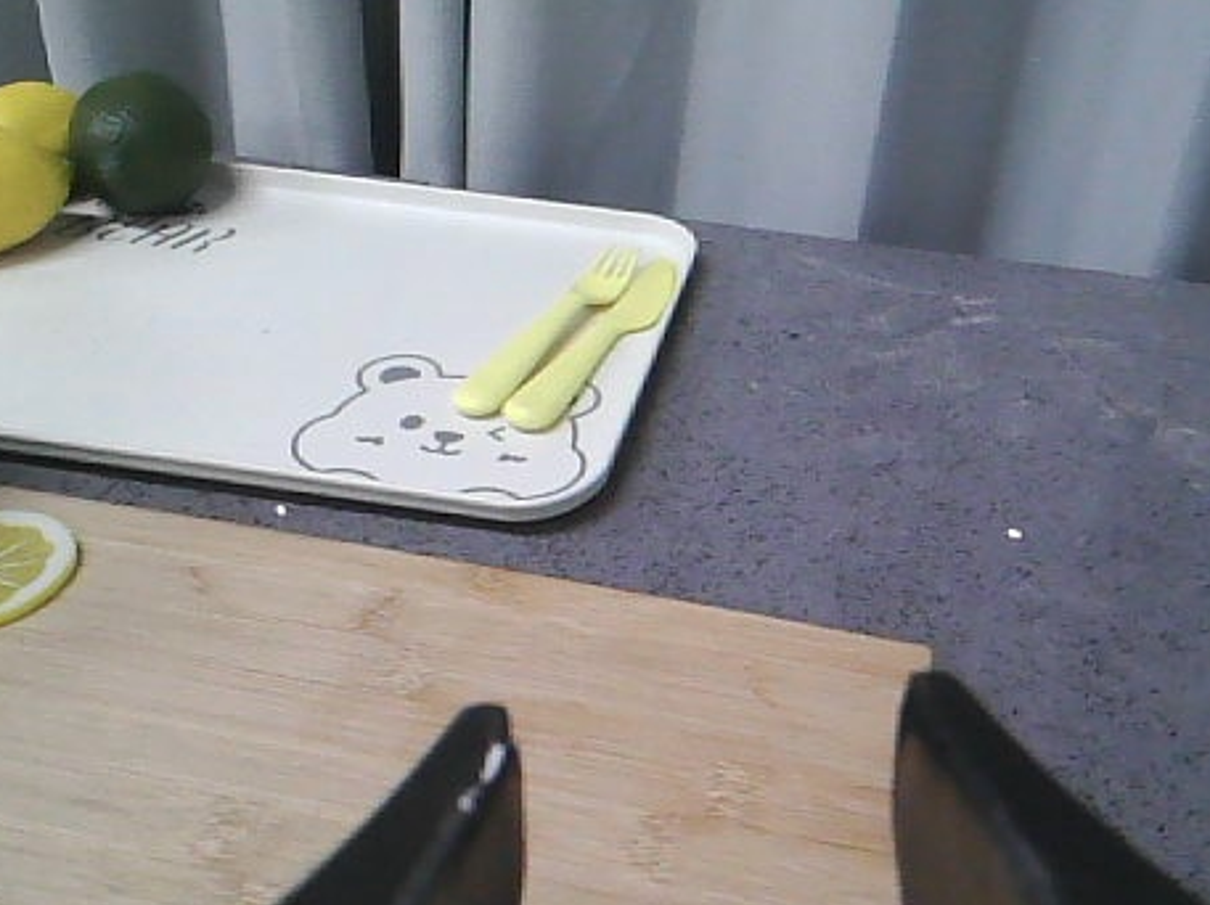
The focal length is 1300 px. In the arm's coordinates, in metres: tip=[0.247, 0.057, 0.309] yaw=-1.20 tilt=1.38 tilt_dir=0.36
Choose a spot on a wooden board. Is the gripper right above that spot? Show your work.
Wooden board: pixel (99, 779)
Where the gripper would land: below the image
Offset right in the image ≈ -0.157 m
Offset up in the image ≈ 0.166 m
Image right, in the arm's axes = (cos(yaw), sin(yaw)) = (cos(-1.20), sin(-1.20)) = (0.362, -0.932)
Image up, in the arm's axes = (-sin(yaw), cos(yaw)) = (0.932, 0.362)
Move = offset right × image right + offset up × image up = -0.157 × (0.362, -0.932) + 0.166 × (0.932, 0.362) = (0.098, 0.206) m
New position = tip + move = (0.247, 0.057) + (0.098, 0.206) = (0.345, 0.263) m
Length of the move = √(0.098² + 0.206²) = 0.228 m
Lined up (within 0.02 m)? 0.228 ≥ 0.02, so no
